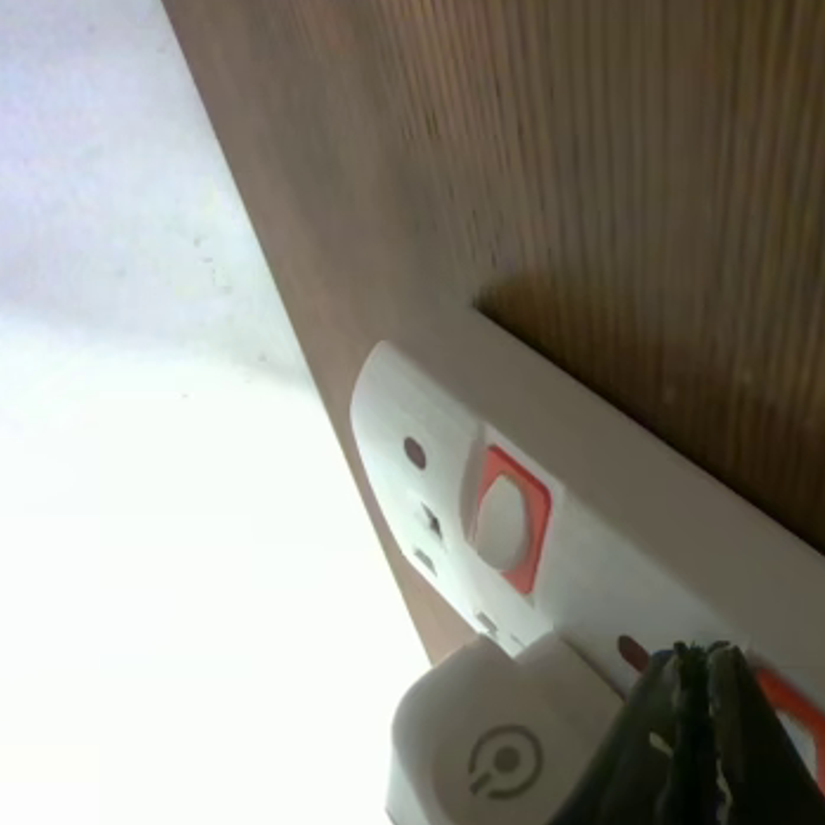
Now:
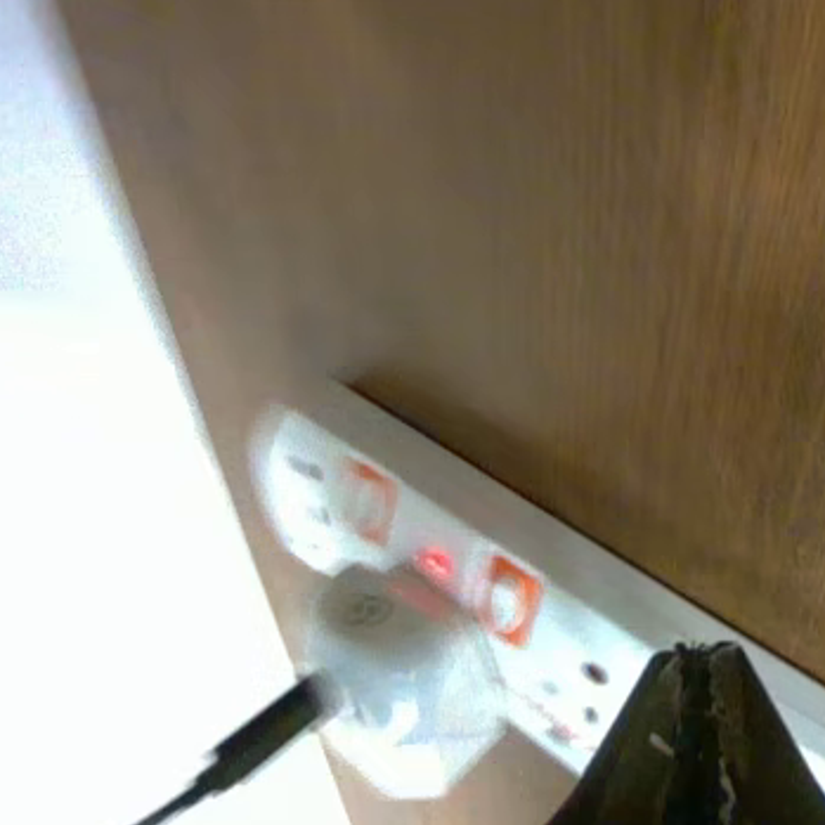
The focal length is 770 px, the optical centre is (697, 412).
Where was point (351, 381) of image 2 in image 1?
[478, 299]
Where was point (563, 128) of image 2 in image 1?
out of view
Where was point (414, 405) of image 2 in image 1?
[594, 346]
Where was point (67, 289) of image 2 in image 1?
[104, 158]
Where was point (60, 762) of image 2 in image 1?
[160, 751]
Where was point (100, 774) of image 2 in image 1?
[209, 761]
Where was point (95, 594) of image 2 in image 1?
[183, 566]
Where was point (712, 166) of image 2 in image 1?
out of view
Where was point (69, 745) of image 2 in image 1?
[169, 734]
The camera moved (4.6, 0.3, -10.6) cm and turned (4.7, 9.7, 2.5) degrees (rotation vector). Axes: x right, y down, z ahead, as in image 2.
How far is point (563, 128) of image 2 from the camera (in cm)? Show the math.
Match in image 1: out of view, so can't triangulate
Depth ≈ 14.5 cm
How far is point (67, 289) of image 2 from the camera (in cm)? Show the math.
Match in image 1: (104, 158)
Lens distortion: too large to triangulate
Depth ≈ 27.0 cm
